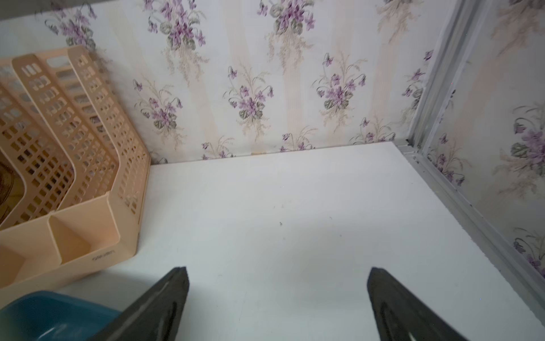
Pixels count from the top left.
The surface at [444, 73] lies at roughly 427 mm from the camera.
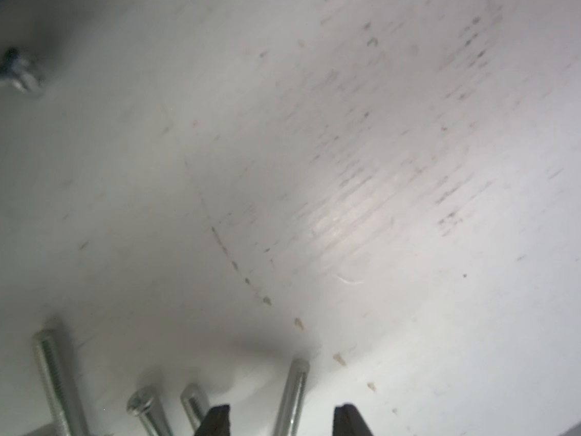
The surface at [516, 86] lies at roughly 91 mm from the camera.
